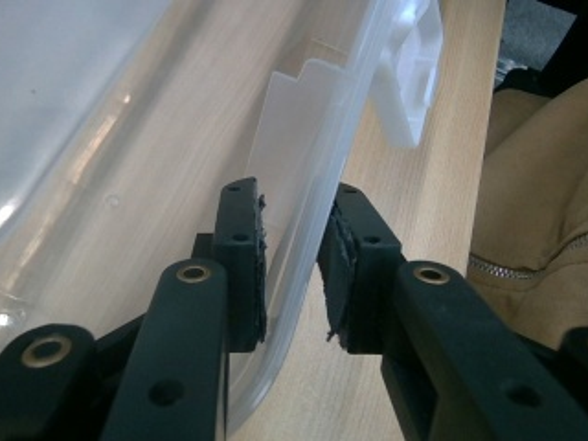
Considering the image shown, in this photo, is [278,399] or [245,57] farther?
[245,57]

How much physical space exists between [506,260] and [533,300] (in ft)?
0.13

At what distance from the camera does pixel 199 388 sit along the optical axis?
5.2 cm

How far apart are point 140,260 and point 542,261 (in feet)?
0.65

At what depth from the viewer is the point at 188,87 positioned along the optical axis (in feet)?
0.67

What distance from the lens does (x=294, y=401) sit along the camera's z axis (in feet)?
0.53

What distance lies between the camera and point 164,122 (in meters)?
0.19

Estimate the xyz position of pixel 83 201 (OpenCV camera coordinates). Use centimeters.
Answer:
(-9.4, -0.9, 17.0)

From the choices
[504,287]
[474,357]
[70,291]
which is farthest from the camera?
[504,287]

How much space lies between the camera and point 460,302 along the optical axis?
72mm

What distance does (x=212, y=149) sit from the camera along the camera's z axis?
0.20 m

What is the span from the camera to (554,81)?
0.40 m

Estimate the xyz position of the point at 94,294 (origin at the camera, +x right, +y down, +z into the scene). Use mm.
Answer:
(-82, 31, 157)

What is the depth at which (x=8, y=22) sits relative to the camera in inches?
7.64

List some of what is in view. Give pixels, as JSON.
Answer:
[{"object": "sleeve", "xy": [576, 184]}]

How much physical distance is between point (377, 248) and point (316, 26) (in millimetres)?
202

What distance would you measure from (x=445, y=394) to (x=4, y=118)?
0.684 feet

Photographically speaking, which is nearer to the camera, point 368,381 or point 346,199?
point 346,199
